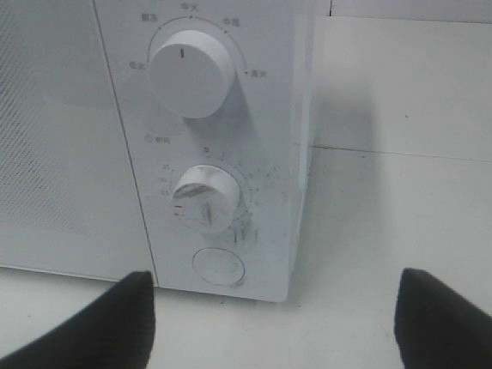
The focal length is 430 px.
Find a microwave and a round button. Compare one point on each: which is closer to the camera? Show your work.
Microwave: at (155, 116), depth ≈ 22.7 cm
Round button: at (218, 266), depth ≈ 28.6 cm
Compare the depths: 22.7 < 28.6
Answer: microwave
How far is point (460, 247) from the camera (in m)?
0.374
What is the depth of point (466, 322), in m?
0.088
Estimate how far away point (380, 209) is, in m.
0.415
